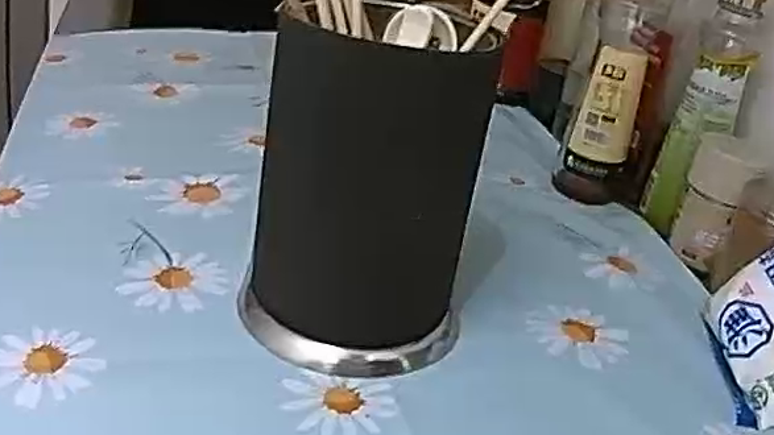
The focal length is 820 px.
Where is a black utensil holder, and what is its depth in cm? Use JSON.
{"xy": [372, 129], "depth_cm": 33.6}
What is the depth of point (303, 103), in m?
0.339
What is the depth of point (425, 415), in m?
0.389
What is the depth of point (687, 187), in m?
0.552
